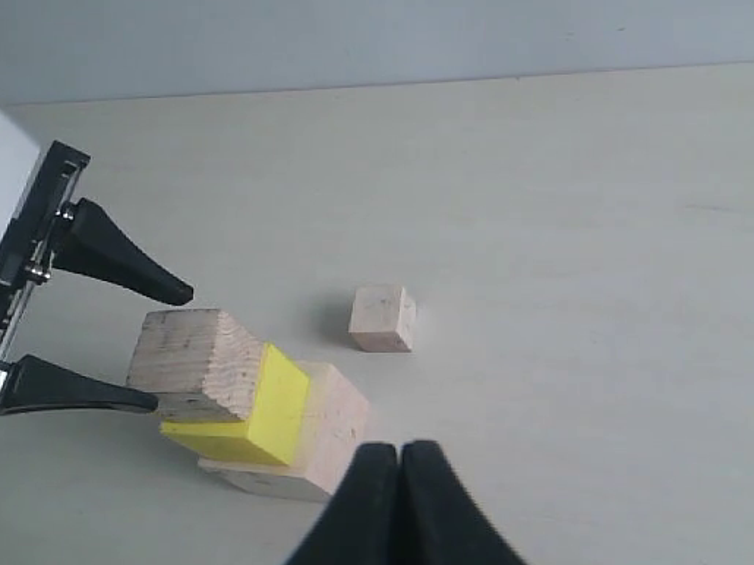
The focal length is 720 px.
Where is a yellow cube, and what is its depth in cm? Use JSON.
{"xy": [264, 439], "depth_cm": 42.7}
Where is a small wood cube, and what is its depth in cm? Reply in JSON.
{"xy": [384, 308], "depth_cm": 54.2}
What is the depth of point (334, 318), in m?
0.60
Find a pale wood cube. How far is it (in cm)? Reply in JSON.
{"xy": [195, 359], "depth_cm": 38.7}
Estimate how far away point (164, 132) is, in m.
0.80
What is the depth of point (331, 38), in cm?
67.8
